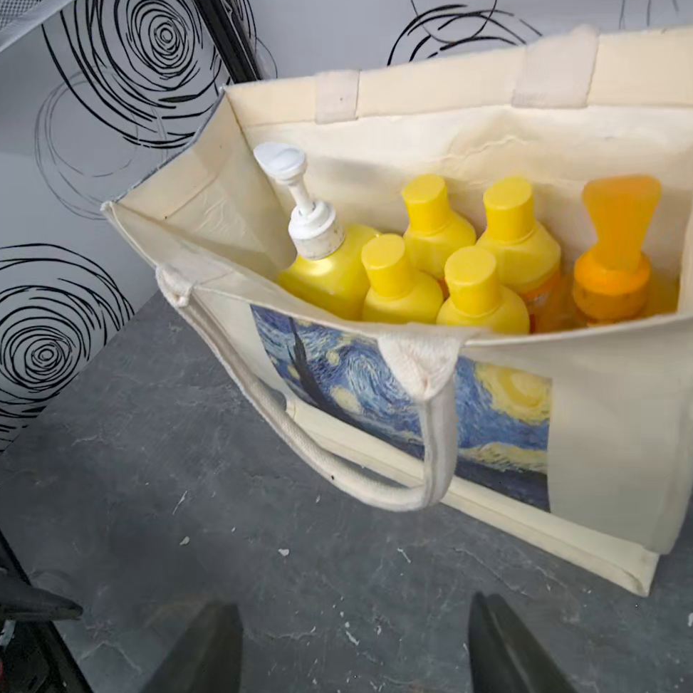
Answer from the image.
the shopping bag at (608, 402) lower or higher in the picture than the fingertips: Higher
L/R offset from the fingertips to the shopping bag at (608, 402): Right by 112mm
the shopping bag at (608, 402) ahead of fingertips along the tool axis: 119mm
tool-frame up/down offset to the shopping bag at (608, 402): Down by 28mm
